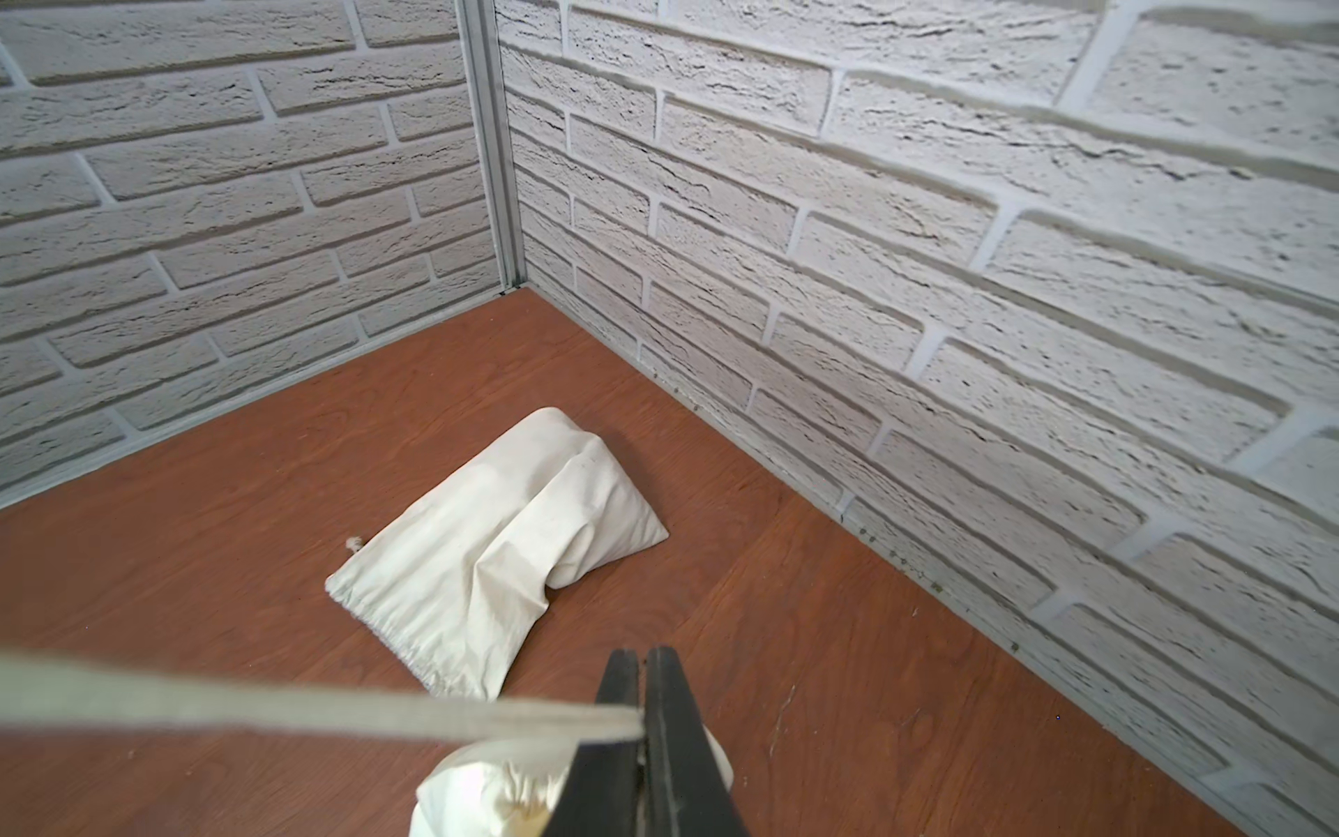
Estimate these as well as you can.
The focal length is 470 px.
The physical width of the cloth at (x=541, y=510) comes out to 132mm.
